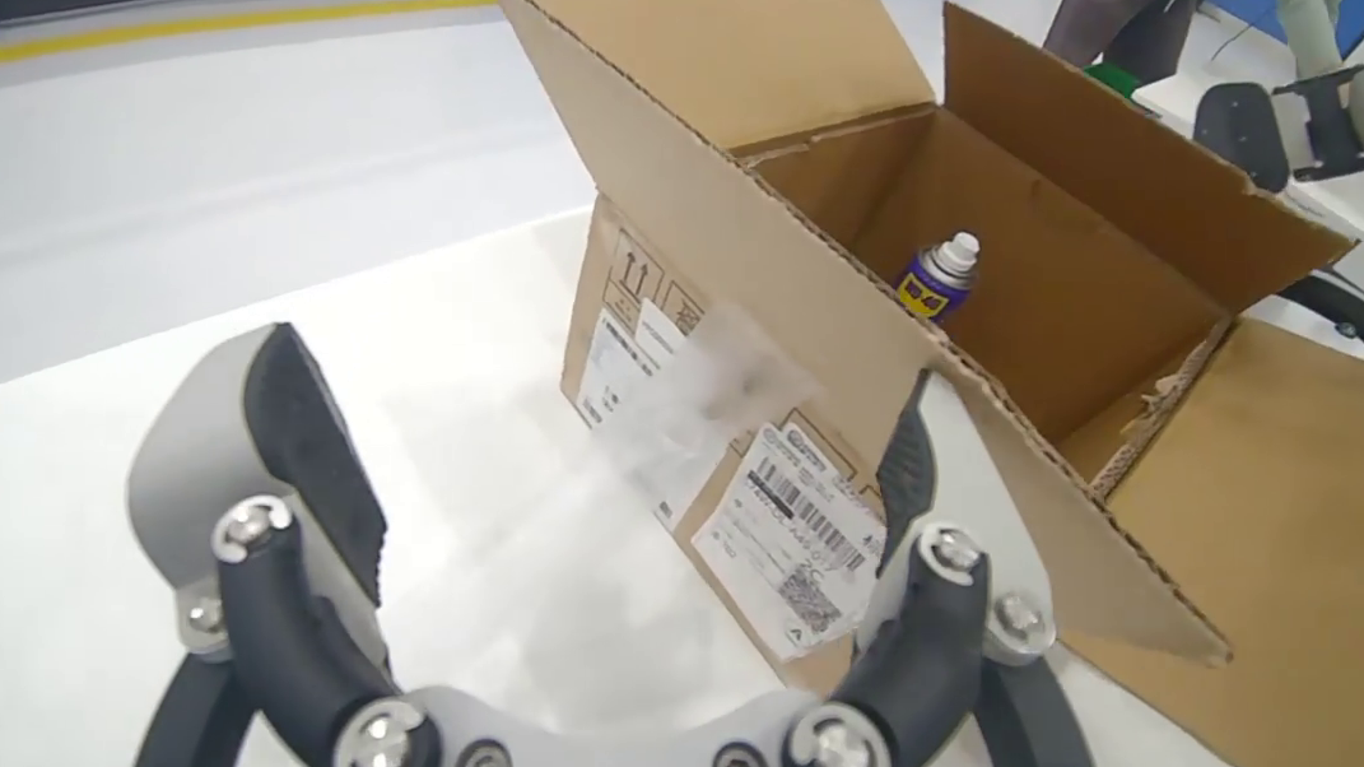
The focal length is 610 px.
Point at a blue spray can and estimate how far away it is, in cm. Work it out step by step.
Pixel: (934, 278)
Endpoints: (921, 252), (966, 297)
Apparent size = √((966 - 921)² + (297 - 252)²) = 64 px
Physical size ≈ 4.1 cm
Distance from the camera = focal length · physical size / apparent size = 610 · 4.1 / 64 = 39.1 cm
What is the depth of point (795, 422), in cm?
23.4
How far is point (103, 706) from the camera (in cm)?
25.1
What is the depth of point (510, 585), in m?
0.322
